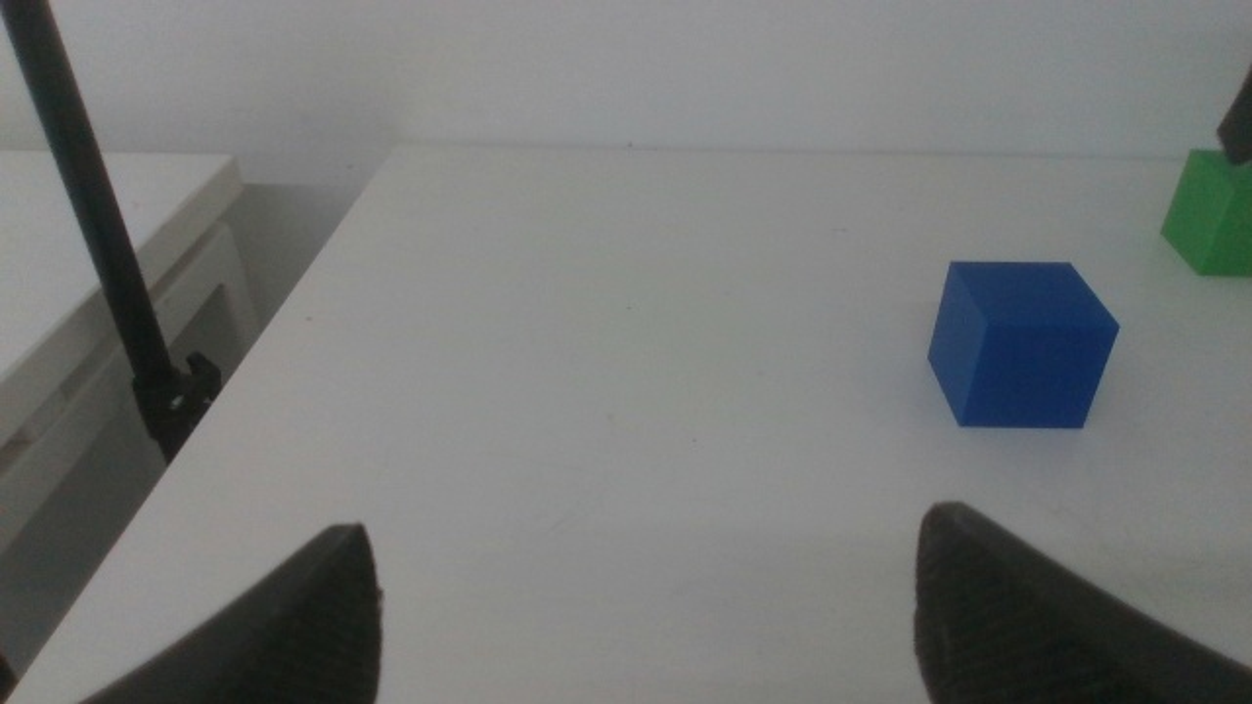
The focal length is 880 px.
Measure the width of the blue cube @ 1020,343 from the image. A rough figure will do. around 0.07 meters
